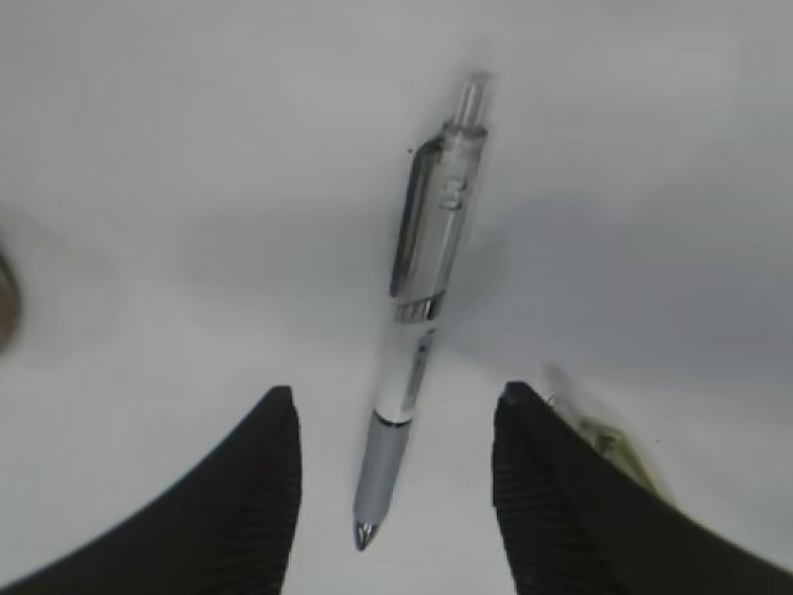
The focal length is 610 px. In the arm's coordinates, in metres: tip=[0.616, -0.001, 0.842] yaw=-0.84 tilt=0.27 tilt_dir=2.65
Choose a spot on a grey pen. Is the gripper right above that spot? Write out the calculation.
Grey pen: pixel (416, 329)
Where the gripper would land: (428, 302)
Error right in the picture ≈ -0.003 m
Error up in the picture ≈ -0.008 m
Picture right, in the arm's axes = (cos(yaw), sin(yaw)) = (cos(-0.84), sin(-0.84)) = (0.667, -0.745)
Picture up, in the arm's axes = (-sin(yaw), cos(yaw)) = (0.745, 0.667)
Move = error right × picture right + error up × picture up = -0.003 × (0.667, -0.745) + (-0.008) × (0.745, 0.667) = (-0.008, -0.003) m
Target = tip + move = (0.616, -0.001) + (-0.008, -0.003) = (0.608, -0.004) m
Length of the move = √((-0.008)² + (-0.003)²) = 0.009 m
Lined up (within 0.02 m)? 0.009 < 0.02, so yes
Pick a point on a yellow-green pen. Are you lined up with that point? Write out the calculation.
Yellow-green pen: pixel (605, 439)
Where the gripper would land: (428, 302)
Error right in the picture ≈ 0.049 m
Error up in the picture ≈ -0.038 m
Picture right, in the arm's axes = (cos(yaw), sin(yaw)) = (cos(-0.84), sin(-0.84)) = (0.667, -0.745)
Picture up, in the arm's axes = (-sin(yaw), cos(yaw)) = (0.745, 0.667)
Move = error right × picture right + error up × picture up = 0.049 × (0.667, -0.745) + (-0.038) × (0.745, 0.667) = (0.004, -0.062) m
Target = tip + move = (0.616, -0.001) + (0.004, -0.062) = (0.620, -0.063) m
Length of the move = √(0.004² + (-0.062)²) = 0.062 m
Lined up (within 0.02 m)? 0.062 ≥ 0.02, so no
